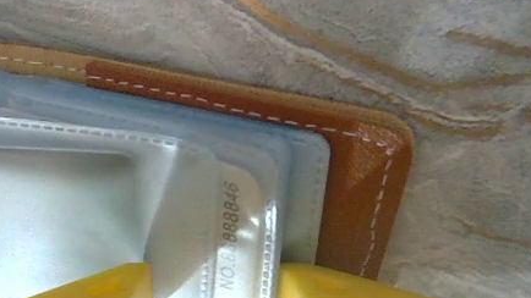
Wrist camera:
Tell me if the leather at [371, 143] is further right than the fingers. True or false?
true
